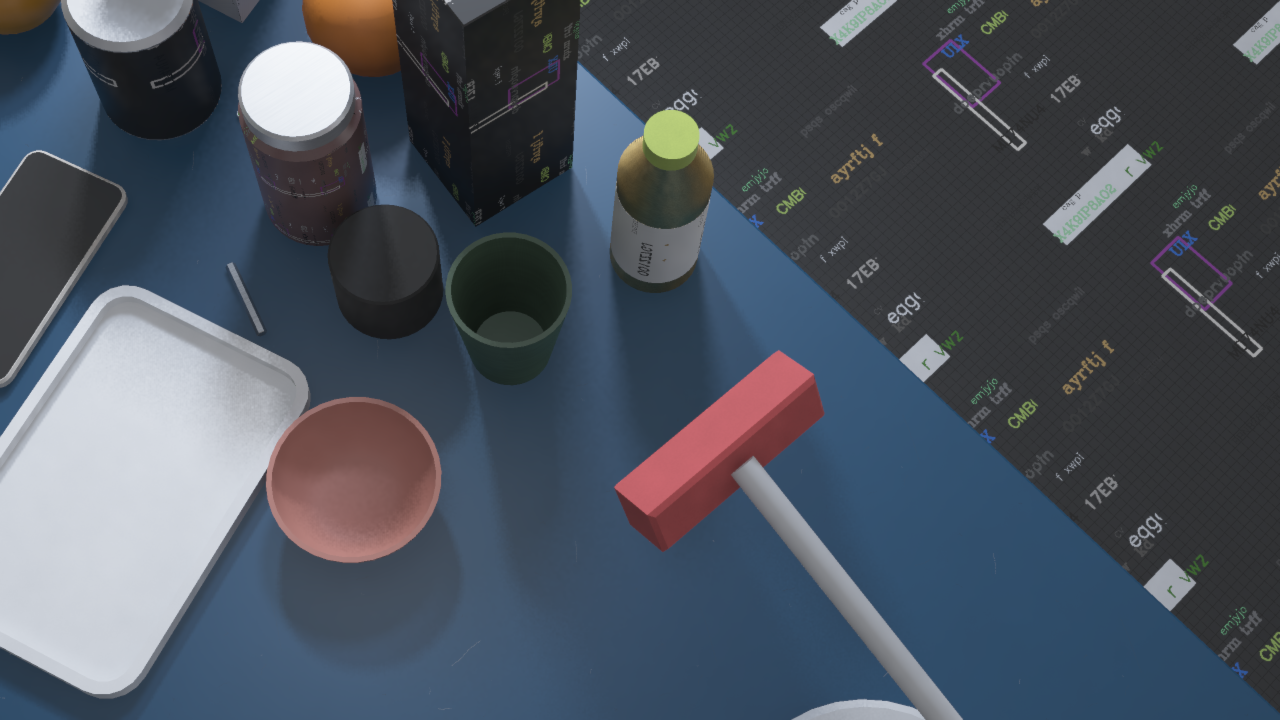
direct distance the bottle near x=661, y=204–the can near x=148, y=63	306 mm
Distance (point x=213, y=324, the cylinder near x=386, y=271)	112 mm
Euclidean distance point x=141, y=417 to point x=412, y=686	224 mm
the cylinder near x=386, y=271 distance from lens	1019 mm
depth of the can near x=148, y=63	1017 mm
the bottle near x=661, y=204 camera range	981 mm
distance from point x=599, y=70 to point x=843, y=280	393 mm
